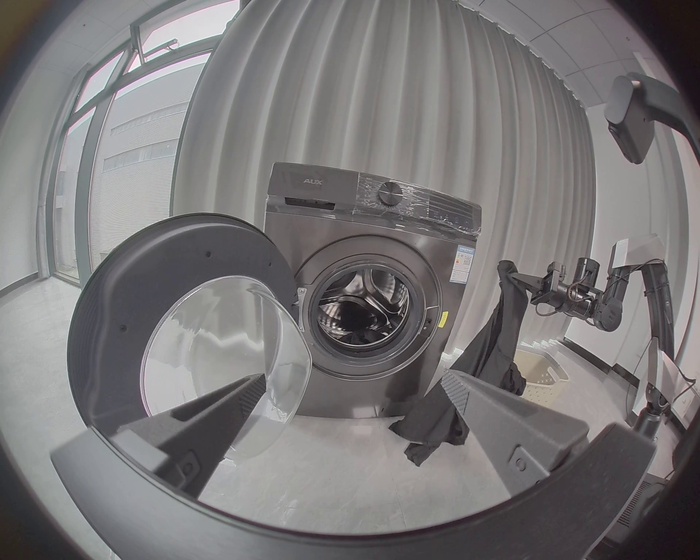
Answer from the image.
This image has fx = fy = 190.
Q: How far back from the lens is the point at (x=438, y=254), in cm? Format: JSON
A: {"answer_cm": 48.4}
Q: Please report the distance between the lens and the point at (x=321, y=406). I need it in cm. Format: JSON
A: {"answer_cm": 60.3}
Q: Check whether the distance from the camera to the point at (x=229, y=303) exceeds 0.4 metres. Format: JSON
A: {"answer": false}
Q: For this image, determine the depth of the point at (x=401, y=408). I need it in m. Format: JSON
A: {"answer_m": 0.642}
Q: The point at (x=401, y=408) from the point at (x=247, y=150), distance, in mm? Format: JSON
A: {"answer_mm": 1284}
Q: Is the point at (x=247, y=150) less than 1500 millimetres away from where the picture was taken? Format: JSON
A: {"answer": true}
